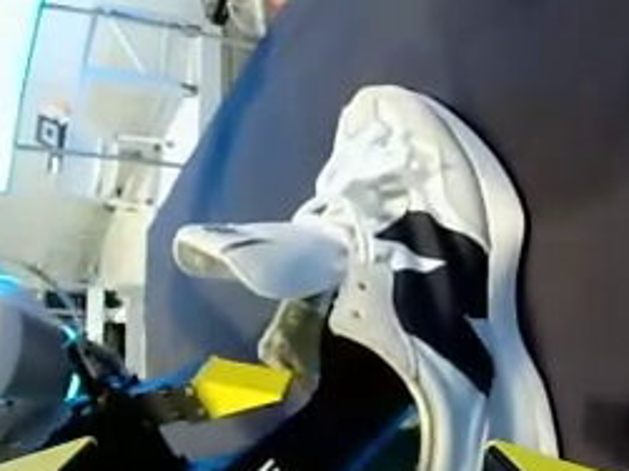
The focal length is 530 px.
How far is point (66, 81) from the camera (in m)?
3.42
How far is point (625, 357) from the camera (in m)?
0.20
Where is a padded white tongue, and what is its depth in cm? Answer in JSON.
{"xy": [284, 261], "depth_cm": 22.3}
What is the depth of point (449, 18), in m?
0.33
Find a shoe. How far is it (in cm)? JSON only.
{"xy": [412, 224], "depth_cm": 26.3}
